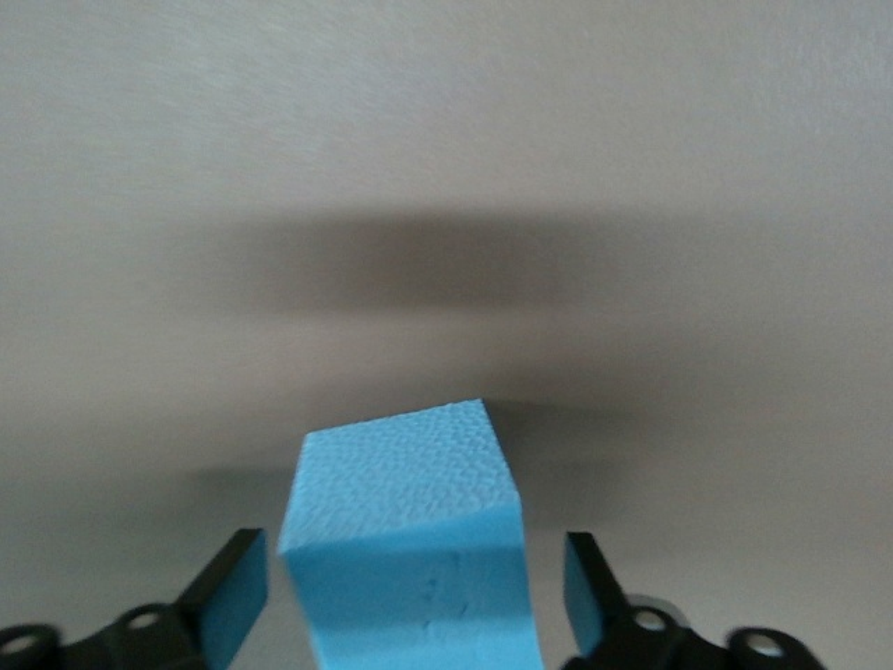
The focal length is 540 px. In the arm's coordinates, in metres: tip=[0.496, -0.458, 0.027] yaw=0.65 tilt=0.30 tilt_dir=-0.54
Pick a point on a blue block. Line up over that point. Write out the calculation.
Blue block: at (412, 538)
Going straight down, the gripper lands at: (416, 545)
Gap right in the image ≈ -0.002 m
Gap up in the image ≈ 0.028 m
Image right, in the arm's axes = (cos(yaw), sin(yaw)) = (cos(0.65), sin(0.65)) = (0.796, 0.605)
Image up, in the arm's axes = (-sin(yaw), cos(yaw)) = (-0.605, 0.796)
Move = gap right * image right + gap up * image up = -0.002 * (0.796, 0.605) + 0.028 * (-0.605, 0.796) = (-0.019, 0.021) m
Target = tip + move = (0.496, -0.458) + (-0.019, 0.021) = (0.477, -0.437) m
Distance to move = sqrt((-0.019)^2 + 0.021^2) = 0.028 m
Lined up before the move (within 0.02 m)? 0.028 >= 0.02, so no
